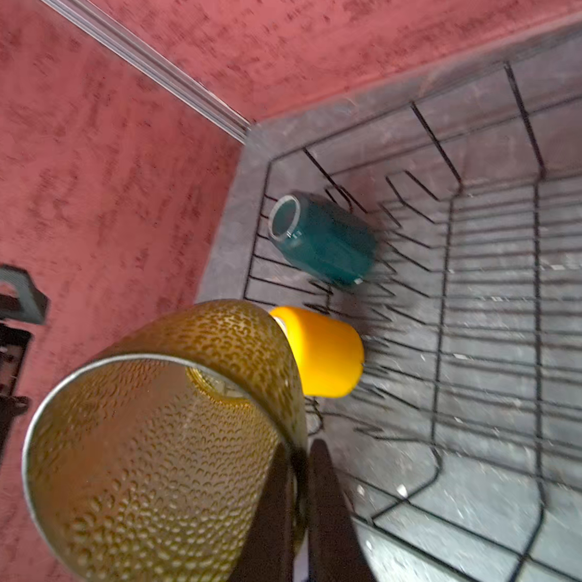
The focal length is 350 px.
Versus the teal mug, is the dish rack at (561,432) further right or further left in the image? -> right
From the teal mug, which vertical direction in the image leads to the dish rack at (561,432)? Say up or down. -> down
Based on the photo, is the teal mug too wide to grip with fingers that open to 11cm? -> no
